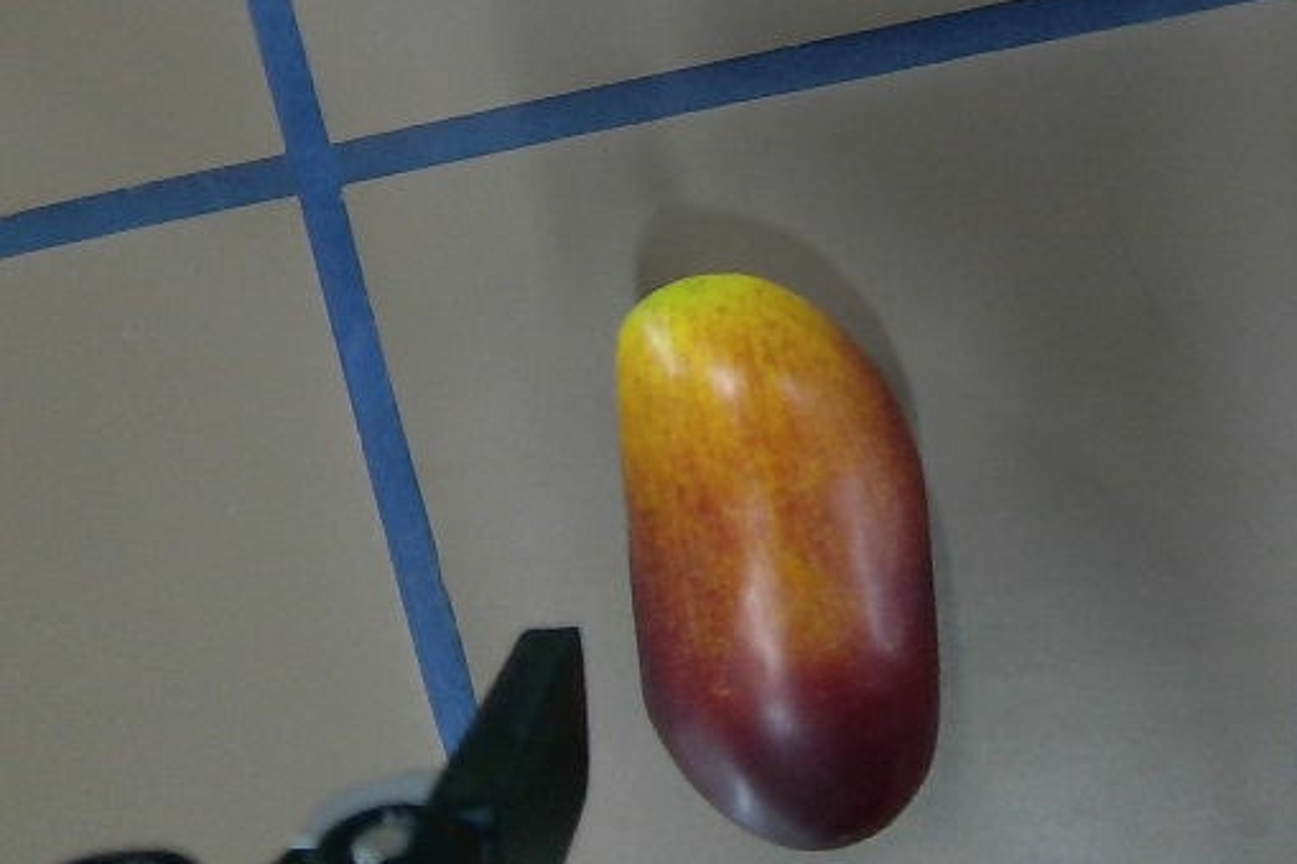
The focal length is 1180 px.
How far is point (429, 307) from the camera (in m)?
0.27
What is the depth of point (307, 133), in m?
0.27
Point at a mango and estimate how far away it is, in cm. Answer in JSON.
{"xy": [773, 472], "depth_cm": 22.9}
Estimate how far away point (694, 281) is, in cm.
24.8
